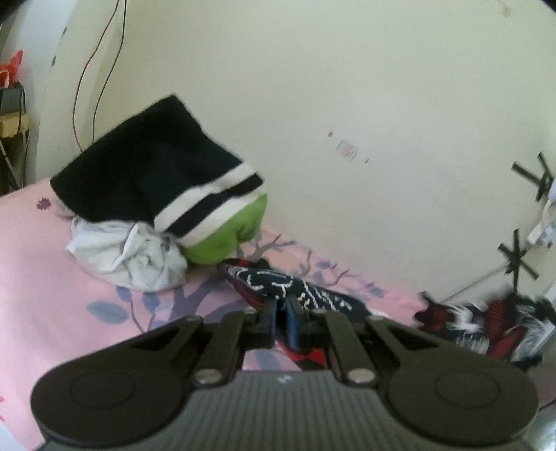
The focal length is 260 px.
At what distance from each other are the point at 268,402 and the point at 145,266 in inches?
9.66

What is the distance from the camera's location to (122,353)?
0.06 m

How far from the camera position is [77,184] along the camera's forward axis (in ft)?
0.68

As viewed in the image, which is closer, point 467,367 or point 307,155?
point 467,367

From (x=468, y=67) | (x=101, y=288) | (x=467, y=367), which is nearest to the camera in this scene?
(x=467, y=367)

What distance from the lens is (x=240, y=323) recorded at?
3.44 inches

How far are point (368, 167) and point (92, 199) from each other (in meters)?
0.35

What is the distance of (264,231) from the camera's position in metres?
0.42

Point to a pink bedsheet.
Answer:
[42,278]

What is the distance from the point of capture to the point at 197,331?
0.08 m

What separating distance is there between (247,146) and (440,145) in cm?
28.3

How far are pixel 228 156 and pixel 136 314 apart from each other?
0.648ft

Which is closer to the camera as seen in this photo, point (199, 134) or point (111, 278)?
point (111, 278)

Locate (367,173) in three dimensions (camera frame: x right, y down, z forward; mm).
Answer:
(118, -92, 345)

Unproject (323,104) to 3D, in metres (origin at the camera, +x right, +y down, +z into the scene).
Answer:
(0.053, -0.179, 0.311)

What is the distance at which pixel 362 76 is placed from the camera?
28.5 centimetres

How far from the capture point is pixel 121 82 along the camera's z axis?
342mm

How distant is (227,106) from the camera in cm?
33.2
